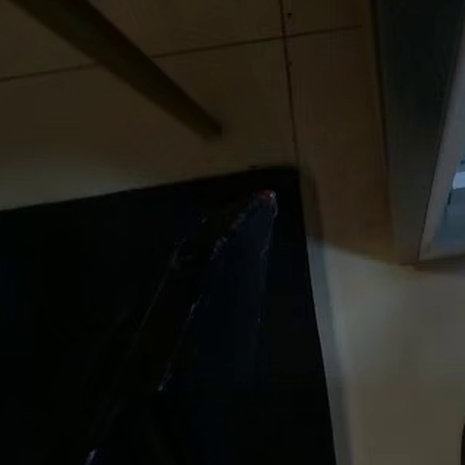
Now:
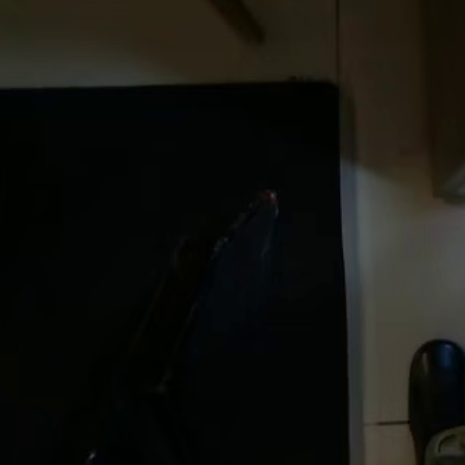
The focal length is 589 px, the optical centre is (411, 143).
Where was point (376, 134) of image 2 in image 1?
[340, 210]
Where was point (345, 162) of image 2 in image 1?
[312, 242]
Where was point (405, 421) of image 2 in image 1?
out of view
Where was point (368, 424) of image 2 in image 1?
out of view
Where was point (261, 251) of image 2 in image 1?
on the gripper
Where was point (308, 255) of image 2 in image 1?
[285, 342]
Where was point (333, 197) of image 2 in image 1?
[304, 279]
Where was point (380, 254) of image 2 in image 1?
[357, 331]
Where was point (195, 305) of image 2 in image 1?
on the gripper
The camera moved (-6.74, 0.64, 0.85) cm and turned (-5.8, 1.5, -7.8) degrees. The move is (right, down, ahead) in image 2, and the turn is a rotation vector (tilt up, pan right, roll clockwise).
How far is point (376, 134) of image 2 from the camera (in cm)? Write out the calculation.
Match in image 1: (340, 210)
Lens distortion: small
Corrected for the turn = (340, 210) rotated by (5.8, -1.5, 7.8) degrees = (320, 139)
Disparity in x = 320 - 376 = -56 px
Pixels from centre = 320 - 411 = -91 px
Depth = (focal length * move right - pixels from centre * move ahead) / disparity = (589 * (-6.74) - (-91) * 0.85) / (-56) = (-3969.86 - (-77.35)) / (-56) = -3892.51 / (-56) = 69.5 cm
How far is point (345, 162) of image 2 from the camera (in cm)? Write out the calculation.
Match in image 1: (312, 242)
Lens distortion: small
Corrected for the turn = (312, 242) rotated by (5.8, -1.5, 7.8) degrees = (289, 167)
Disparity in x = 289 - 345 = -56 px
Pixels from centre = 289 - 411 = -122 px
Depth = (focal length * move right - pixels from centre * move ahead) / disparity = (589 * (-6.74) - (-122) * 0.85) / (-56) = (-3969.86 - (-103.7)) / (-56) = -3866.16 / (-56) = 69.0 cm
